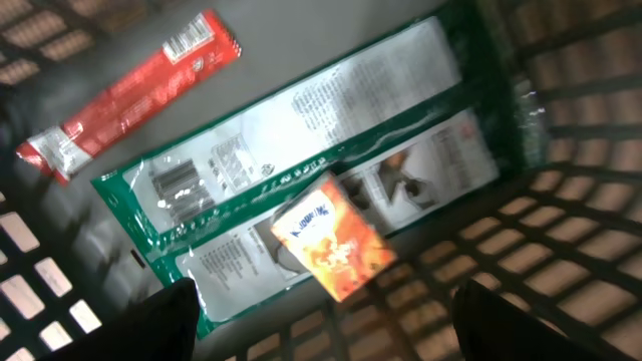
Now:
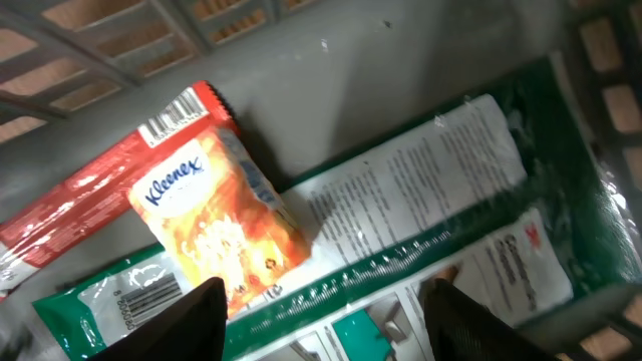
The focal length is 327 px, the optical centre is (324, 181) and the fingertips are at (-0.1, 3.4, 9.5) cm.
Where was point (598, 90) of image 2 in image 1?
[512, 10]
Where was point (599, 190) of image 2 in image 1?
[515, 96]
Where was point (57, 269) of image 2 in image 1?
[106, 158]
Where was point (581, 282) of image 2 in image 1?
[504, 166]
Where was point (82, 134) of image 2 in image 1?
[119, 53]
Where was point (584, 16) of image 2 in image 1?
out of view
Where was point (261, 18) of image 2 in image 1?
out of view
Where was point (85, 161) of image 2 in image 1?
[120, 74]
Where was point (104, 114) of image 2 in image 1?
[135, 37]
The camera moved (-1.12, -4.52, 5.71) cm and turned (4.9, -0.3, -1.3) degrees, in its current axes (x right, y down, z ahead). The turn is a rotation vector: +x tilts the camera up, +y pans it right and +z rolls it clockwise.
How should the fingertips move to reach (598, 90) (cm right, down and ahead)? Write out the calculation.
Same point in image 1: (512, 10)
Lens distortion: small
Without the rotation = (512, 10) rotated by (-4.9, 0.3, 1.3) degrees = (510, 48)
Disparity in x = 510 − 598 = -88 px
Pixels from centre = 510 − 324 = 186 px
Depth = (focal length × move right − pixels from centre × move ahead) / disparity = (327 × (-1.12) − 186 × 5.71) / (-88) = (-366.24 − 1062.06) / (-88) = -1428.3 / (-88) = 16.2 cm
Right of the camera ≈ 13.8 cm
Down from the camera ≈ -4.5 cm
Offset = (right, down, depth) − fingertips = (13.8, -4.5, 16.2) − (-0.1, 3.4, 9.5) = (13.9, -7.9, 6.7) cm
Between the fingers? no
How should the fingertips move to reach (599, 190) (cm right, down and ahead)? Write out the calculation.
Same point in image 1: (515, 96)
Lens distortion: small
Without the rotation = (515, 96) rotated by (-4.9, 0.3, 1.3) degrees = (515, 129)
Disparity in x = 515 − 599 = -84 px
Pixels from centre = 515 − 324 = 191 px
Depth = (focal length × move right − pixels from centre × move ahead) / disparity = (327 × (-1.12) − 191 × 5.71) / (-84) = (-366.24 − 1090.61) / (-84) = -1456.85 / (-84) = 17.3 cm
Right of the camera ≈ 14.8 cm
Down from the camera ≈ 0.5 cm
Offset = (right, down, depth) − fingertips = (14.8, 0.5, 17.3) − (-0.1, 3.4, 9.5) = (14.9, -2.9, 7.8) cm
Between the fingers? no
